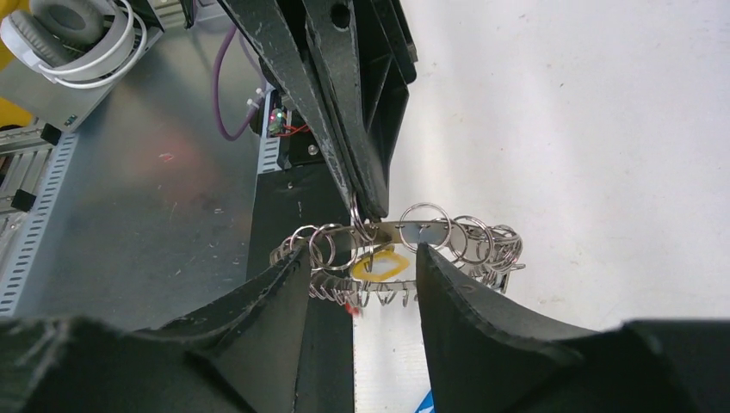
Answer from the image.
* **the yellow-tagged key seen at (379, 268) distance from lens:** 17.6 cm
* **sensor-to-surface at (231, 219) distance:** 47.0 cm
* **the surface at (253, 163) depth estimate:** 50.1 cm
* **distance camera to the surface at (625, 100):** 42.7 cm
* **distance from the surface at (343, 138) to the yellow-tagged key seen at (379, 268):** 6.2 cm
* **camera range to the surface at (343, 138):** 16.1 cm
